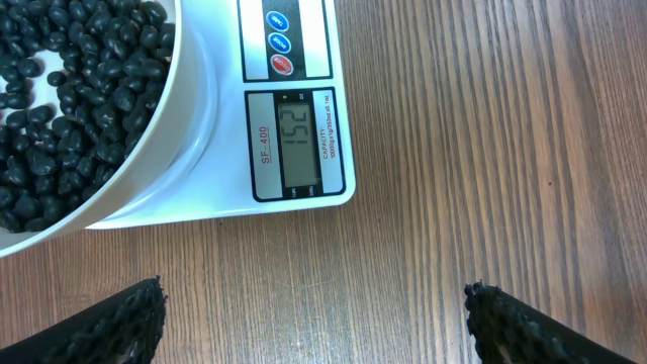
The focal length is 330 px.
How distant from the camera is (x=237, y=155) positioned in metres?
0.195

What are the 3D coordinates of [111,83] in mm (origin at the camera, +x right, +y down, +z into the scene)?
(-107, -50, 163)

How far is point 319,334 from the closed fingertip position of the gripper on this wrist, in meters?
0.130

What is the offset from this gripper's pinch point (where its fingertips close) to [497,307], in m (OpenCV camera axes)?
(0.046, -0.001, -0.010)

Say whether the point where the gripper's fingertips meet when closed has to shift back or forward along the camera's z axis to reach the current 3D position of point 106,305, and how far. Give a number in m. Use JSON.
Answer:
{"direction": "back", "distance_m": 0.021}

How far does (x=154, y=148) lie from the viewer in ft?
0.389

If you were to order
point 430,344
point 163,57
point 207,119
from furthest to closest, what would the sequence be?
point 430,344 → point 207,119 → point 163,57

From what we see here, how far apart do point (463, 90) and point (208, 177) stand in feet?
0.582

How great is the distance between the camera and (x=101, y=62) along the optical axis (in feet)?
0.546

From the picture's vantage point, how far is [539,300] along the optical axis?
0.214 metres

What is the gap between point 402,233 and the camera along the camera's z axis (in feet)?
0.707

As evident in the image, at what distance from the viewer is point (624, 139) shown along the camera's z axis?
225mm

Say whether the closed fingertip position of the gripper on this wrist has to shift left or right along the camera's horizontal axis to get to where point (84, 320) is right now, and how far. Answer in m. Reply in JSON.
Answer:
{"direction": "left", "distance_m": 0.049}

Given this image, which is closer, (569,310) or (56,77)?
(56,77)

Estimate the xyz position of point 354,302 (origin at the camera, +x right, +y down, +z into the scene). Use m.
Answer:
(0.019, 0.077, 0.211)

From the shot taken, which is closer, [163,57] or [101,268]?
[163,57]

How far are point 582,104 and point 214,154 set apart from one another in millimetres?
250

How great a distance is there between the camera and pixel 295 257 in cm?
21.3

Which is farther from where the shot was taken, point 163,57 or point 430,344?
point 430,344

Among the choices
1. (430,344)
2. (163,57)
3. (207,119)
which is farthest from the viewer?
(430,344)

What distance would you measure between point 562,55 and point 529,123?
57mm

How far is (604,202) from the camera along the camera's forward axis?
0.221 m

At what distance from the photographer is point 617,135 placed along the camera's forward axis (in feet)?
0.738

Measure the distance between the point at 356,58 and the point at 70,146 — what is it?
0.174 metres

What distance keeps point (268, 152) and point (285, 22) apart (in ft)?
0.277

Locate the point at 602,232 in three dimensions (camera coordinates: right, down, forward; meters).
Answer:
(0.187, 0.033, 0.219)

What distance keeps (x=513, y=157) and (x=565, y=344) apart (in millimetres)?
185
